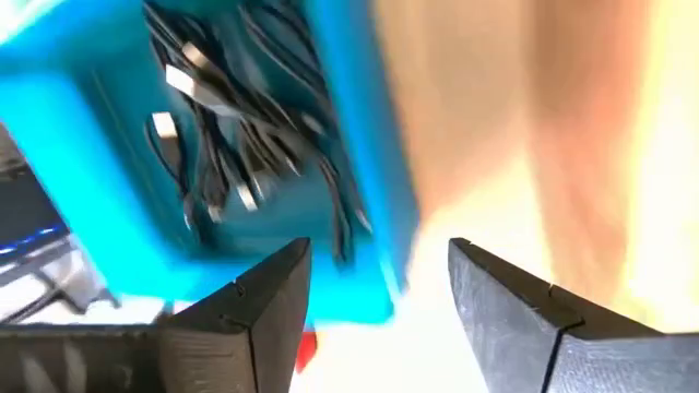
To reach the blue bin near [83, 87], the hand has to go left.
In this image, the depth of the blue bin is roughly 26.8 cm.
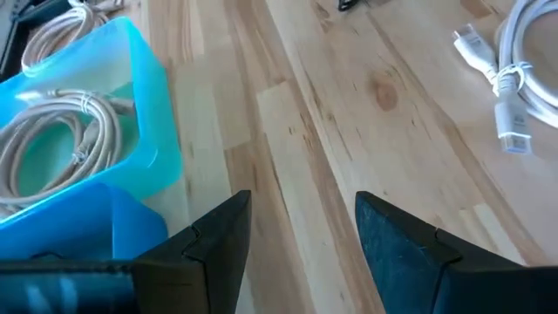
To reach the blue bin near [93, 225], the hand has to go left.
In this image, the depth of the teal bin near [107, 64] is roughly 33.0 cm.
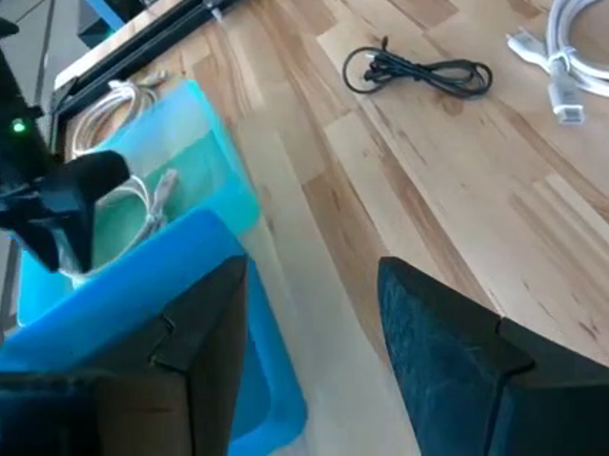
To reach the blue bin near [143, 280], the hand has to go left.
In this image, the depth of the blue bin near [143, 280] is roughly 42.5 cm.
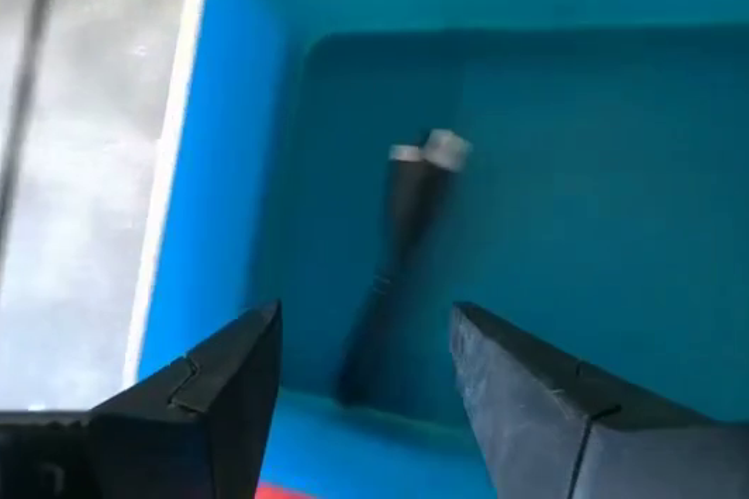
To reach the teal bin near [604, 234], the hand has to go right.
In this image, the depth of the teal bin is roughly 16.9 cm.
